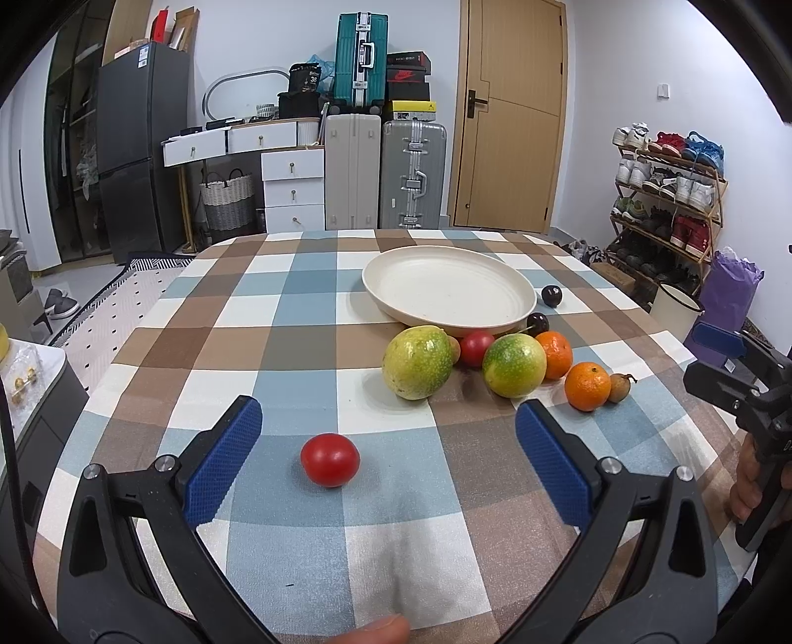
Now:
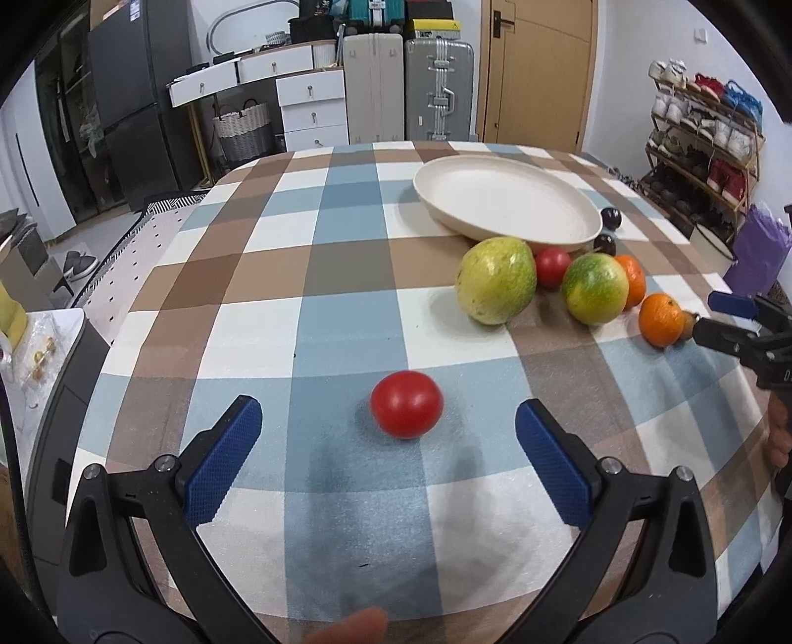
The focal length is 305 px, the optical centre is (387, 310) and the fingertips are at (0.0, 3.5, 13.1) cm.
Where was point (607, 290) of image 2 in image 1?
[520, 366]
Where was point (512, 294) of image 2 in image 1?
[425, 374]
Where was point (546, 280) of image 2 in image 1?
[471, 360]
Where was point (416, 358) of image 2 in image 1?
[345, 426]
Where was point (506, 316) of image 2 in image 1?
[423, 393]
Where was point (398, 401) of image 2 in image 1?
[321, 456]
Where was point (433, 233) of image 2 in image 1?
[376, 320]
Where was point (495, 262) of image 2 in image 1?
[412, 348]
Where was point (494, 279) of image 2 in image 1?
[409, 362]
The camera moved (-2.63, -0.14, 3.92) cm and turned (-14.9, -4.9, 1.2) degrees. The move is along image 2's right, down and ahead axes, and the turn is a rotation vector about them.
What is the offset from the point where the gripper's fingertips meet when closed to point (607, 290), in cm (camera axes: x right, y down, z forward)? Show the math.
In image 1: (520, 366)
Lens distortion: too large to triangulate
Depth by eye ≈ 15.7 cm
Right of the camera ≈ 14.1 cm
Down from the camera ≈ -1.3 cm
Offset = (right, down, depth) - fingertips = (14.1, -1.3, 15.7) - (0.0, 3.5, 13.1) = (14.1, -4.8, 2.6) cm
Between the fingers? no
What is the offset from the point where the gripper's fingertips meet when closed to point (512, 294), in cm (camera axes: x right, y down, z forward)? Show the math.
In image 1: (425, 374)
Lens distortion: too large to triangulate
Depth by eye ≈ 16.1 cm
Right of the camera ≈ 7.0 cm
Down from the camera ≈ -0.9 cm
Offset = (right, down, depth) - fingertips = (7.0, -0.9, 16.1) - (0.0, 3.5, 13.1) = (7.0, -4.4, 3.0) cm
Between the fingers? no
